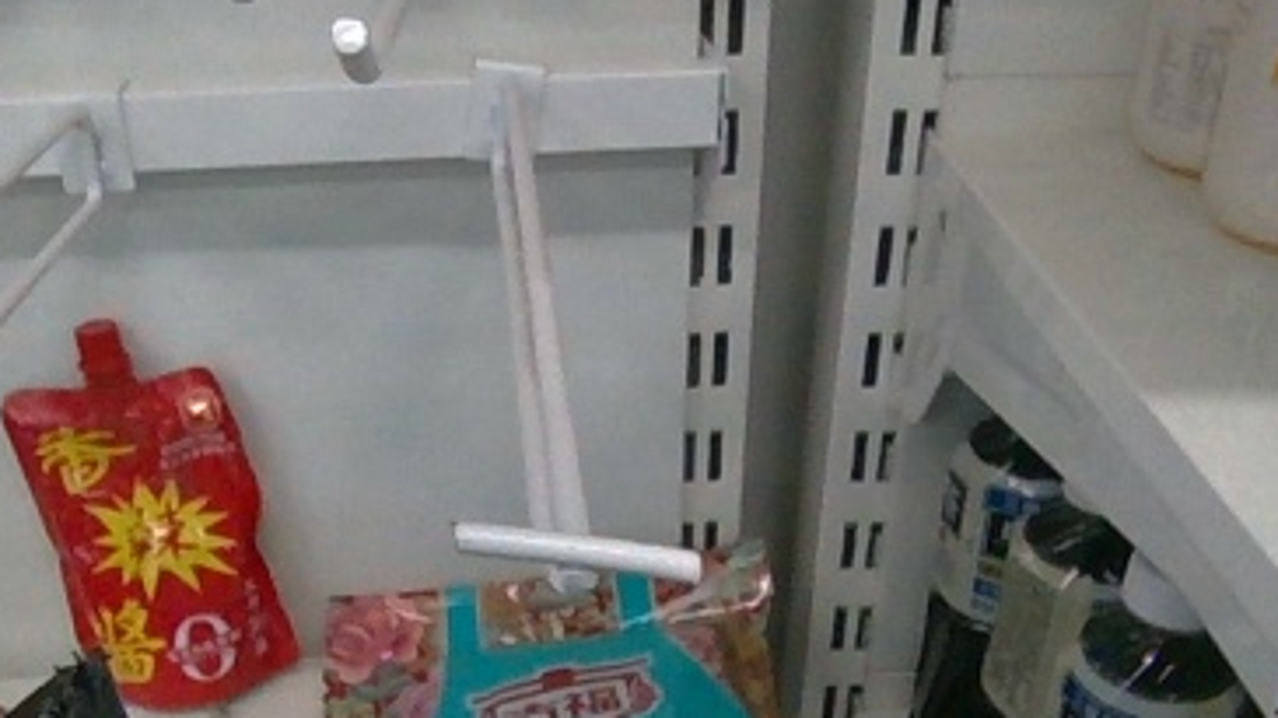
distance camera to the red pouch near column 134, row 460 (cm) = 58.1
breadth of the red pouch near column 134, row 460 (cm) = 8.7
